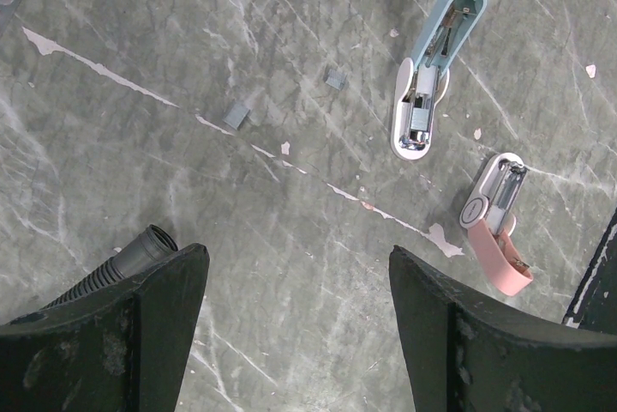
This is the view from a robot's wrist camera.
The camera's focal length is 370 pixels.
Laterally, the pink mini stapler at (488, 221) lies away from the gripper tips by 127 millimetres to the right.
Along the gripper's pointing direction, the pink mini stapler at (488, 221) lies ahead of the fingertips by 74 millimetres.
